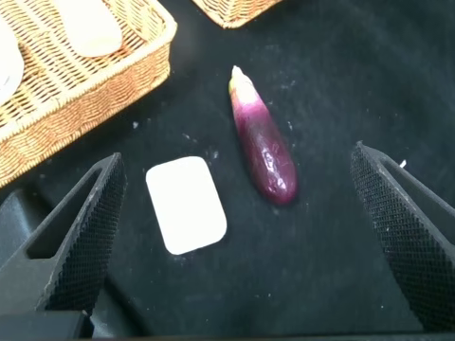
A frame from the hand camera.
Along whichever side is longest, how long is the soap bar at (186, 202) in centimeters? Answer: 8.5 cm.
Hey, how wide's the soap bar at (186, 202) in centimeters? Answer: 6.0 cm.
How wide is the eggplant at (272, 170), so I know how far to open the claw in centimeters? Answer: 4.0 cm.
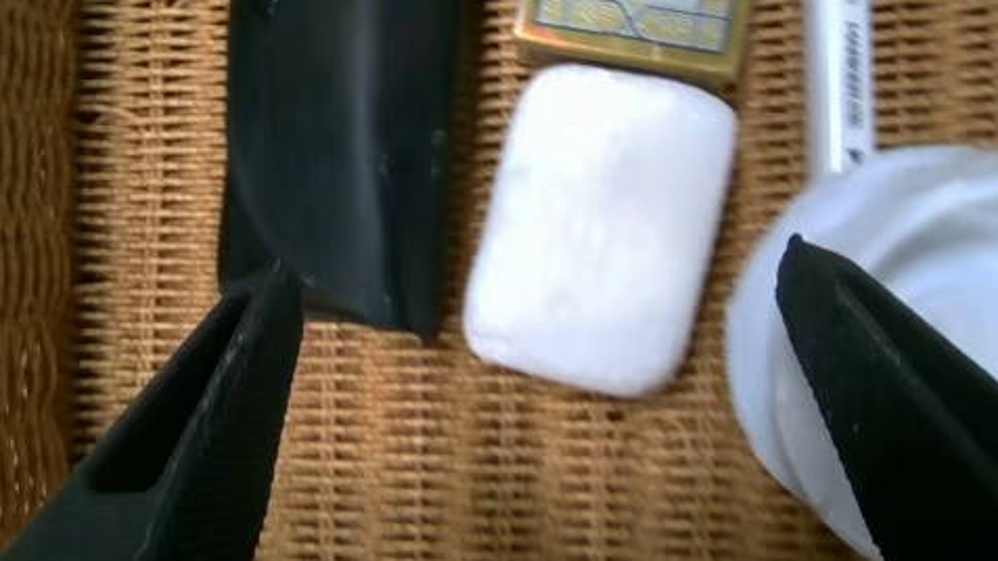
Along whichever side is longest, how long is the white soap bar at (588, 277) in centimeters? Answer: 8.7 cm.
Hey, how wide's the white soap bar at (588, 277) in centimeters? Answer: 6.1 cm.
